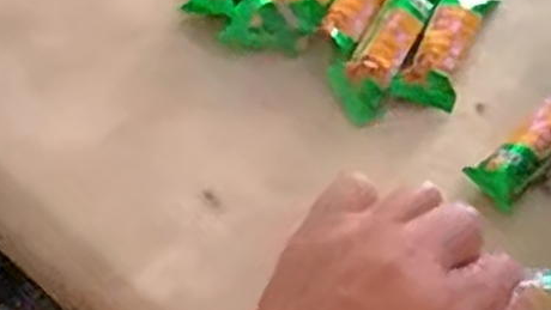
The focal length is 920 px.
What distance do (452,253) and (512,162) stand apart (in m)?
0.106

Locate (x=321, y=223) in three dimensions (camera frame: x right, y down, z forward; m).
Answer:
(0.018, 0.027, 0.368)

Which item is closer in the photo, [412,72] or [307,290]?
[307,290]

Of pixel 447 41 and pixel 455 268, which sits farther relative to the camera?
pixel 447 41

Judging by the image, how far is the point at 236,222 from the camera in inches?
18.08

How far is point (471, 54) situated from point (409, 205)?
0.519 feet

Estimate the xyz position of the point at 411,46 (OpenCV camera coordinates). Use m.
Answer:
(0.069, -0.055, 0.476)

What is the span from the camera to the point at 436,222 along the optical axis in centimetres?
36.2

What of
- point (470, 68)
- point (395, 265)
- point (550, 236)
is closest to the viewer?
point (395, 265)

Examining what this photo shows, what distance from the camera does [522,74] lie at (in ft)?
1.643

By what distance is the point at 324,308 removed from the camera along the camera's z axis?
347mm

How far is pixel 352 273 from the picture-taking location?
0.350 m

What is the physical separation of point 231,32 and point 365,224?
16.6 centimetres

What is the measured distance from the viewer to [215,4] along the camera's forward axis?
490mm

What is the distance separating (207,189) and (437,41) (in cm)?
13.8

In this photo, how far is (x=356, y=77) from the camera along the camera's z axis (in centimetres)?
46.8

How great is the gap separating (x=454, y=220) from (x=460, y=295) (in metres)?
0.030

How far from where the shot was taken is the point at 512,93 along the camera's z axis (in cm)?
49.1

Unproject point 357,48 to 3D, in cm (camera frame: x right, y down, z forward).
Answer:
(4.1, -5.4, 47.3)

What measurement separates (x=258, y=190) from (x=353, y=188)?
100mm

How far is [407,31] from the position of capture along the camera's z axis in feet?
1.575

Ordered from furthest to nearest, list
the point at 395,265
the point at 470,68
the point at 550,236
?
1. the point at 470,68
2. the point at 550,236
3. the point at 395,265
